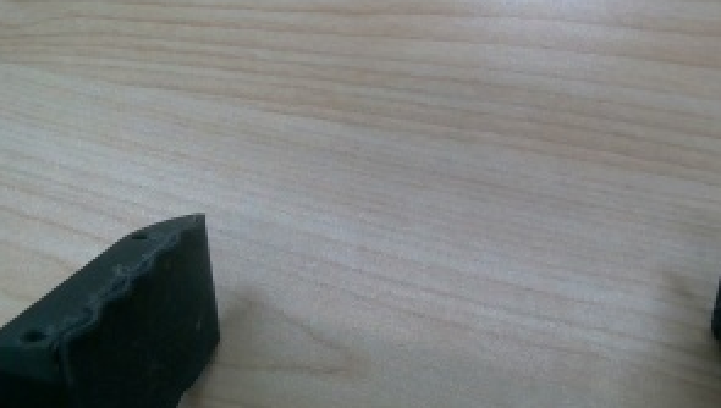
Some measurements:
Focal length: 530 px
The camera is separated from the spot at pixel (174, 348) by 7.7 centimetres.
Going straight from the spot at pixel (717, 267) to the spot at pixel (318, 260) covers 7.7 centimetres.
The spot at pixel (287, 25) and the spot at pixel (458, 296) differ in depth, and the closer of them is the spot at pixel (458, 296).
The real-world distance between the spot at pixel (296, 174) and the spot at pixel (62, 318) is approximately 5.9 centimetres.
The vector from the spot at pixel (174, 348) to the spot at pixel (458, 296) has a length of 4.9 centimetres.
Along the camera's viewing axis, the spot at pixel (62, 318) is 6.1 centimetres out.
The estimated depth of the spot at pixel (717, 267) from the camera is 9.6 centimetres.
